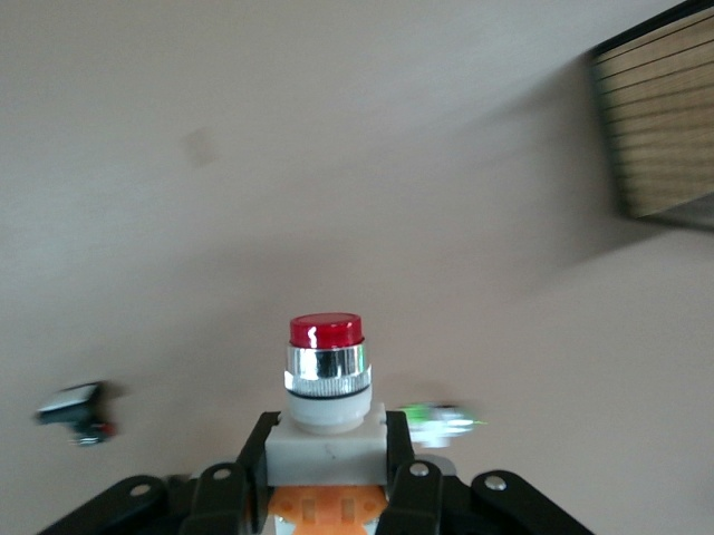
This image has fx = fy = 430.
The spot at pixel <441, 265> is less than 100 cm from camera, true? yes
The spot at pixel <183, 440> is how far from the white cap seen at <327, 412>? 38.6 cm
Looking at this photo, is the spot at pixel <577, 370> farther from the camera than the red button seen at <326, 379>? yes
